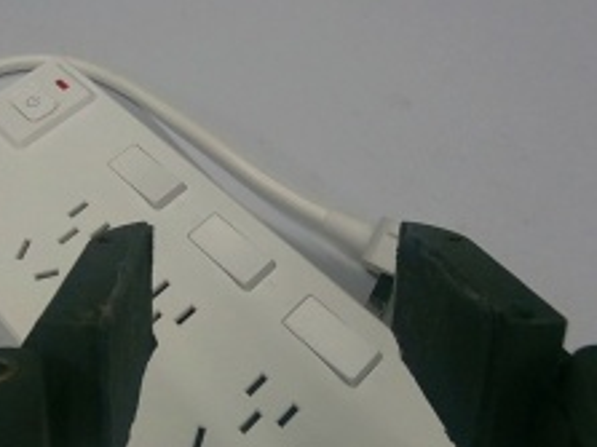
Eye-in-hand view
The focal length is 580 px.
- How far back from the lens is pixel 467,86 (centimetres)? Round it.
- 28 centimetres.
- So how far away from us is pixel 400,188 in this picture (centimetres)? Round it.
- 24 centimetres.
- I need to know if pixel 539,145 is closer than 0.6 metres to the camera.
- Yes.
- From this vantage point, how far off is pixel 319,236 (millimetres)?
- 225 millimetres.
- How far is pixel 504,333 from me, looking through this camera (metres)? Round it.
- 0.07 metres.
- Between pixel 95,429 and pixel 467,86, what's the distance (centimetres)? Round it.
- 25 centimetres.
